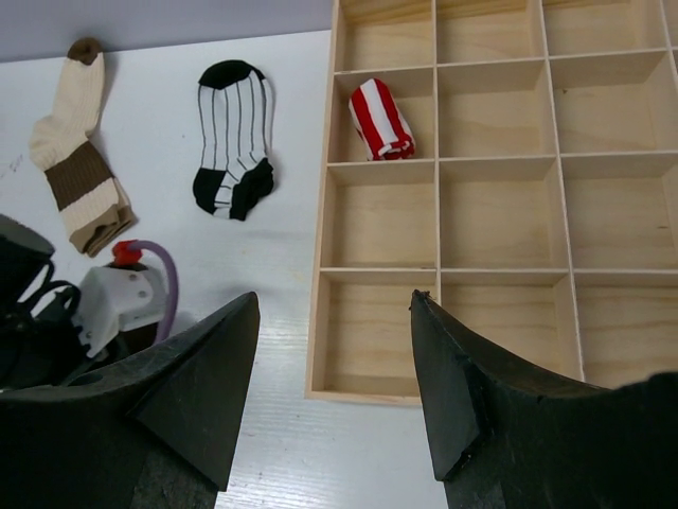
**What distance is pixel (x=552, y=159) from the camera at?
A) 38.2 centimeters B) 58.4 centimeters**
A)

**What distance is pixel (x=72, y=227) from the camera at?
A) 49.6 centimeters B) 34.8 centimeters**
A)

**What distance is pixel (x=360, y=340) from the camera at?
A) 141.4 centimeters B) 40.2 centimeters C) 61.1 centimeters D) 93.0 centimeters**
B)

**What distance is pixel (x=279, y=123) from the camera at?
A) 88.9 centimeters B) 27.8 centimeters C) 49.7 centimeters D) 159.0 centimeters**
C)

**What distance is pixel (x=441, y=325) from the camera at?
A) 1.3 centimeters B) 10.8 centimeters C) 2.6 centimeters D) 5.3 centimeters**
B)

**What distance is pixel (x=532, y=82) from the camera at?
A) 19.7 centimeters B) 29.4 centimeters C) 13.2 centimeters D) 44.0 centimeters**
D)

